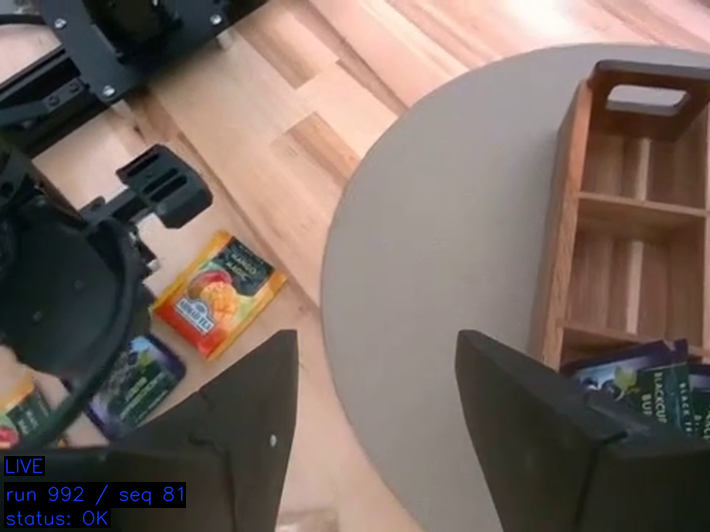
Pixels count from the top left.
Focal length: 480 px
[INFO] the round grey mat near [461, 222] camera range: 13 inches
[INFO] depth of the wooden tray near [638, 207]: 11 inches
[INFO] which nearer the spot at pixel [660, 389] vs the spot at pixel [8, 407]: The spot at pixel [660, 389]
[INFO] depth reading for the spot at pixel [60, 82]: 16 inches
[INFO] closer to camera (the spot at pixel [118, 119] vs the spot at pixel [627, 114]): The spot at pixel [627, 114]
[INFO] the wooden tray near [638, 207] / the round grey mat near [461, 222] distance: 4 inches
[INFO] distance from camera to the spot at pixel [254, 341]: 12 inches
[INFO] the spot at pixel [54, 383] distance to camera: 12 inches
